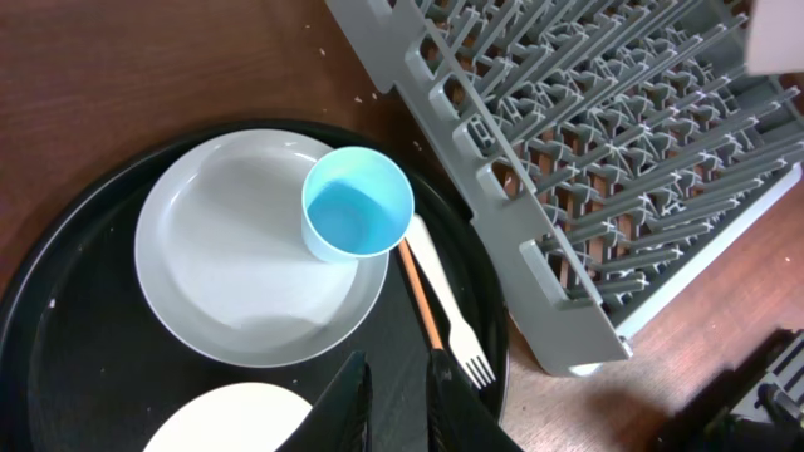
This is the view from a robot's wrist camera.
To be level with the white fork @ [465, 345], the gripper must still advance 202 mm.
The lateral offset of the light blue cup @ [356, 192] from the gripper fingertips is 38 mm left.
Only counting the approach direction, the round black tray @ [98, 372] is forward of the fingertip plane by 132 mm.
Right now, the chopstick @ [406, 255] is 267 mm from the gripper tips.
The approach-axis offset between the TCP and the light blue cup @ [356, 192] is 243 mm.
